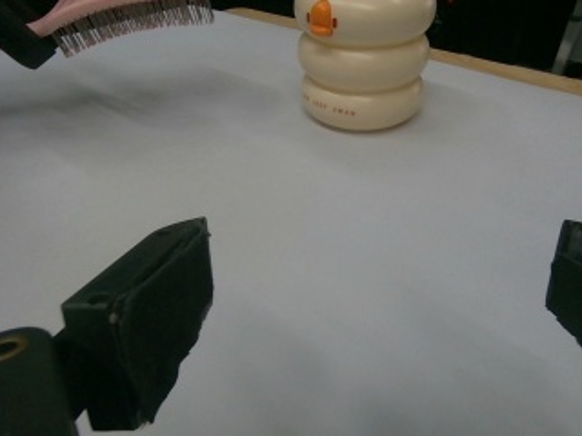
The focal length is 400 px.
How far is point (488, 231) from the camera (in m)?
0.225
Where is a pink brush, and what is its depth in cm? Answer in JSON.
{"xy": [80, 22], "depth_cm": 28.5}
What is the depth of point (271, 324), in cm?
18.0
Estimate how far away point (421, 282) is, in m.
0.198
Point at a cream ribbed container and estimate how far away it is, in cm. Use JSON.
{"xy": [362, 49], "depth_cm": 27.1}
